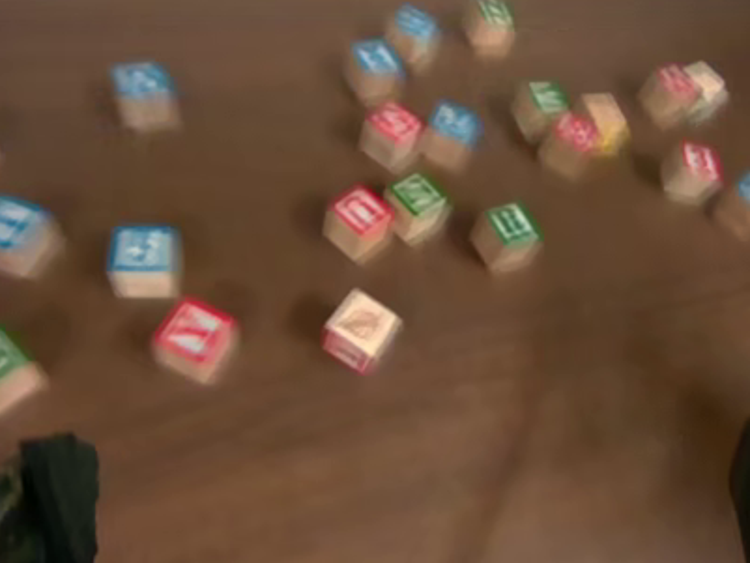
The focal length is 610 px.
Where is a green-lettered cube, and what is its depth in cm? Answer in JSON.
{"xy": [418, 201], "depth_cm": 39.6}
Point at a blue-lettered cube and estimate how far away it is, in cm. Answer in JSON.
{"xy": [146, 249], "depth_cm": 33.9}
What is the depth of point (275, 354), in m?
0.353
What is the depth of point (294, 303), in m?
0.374
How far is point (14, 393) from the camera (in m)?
0.303
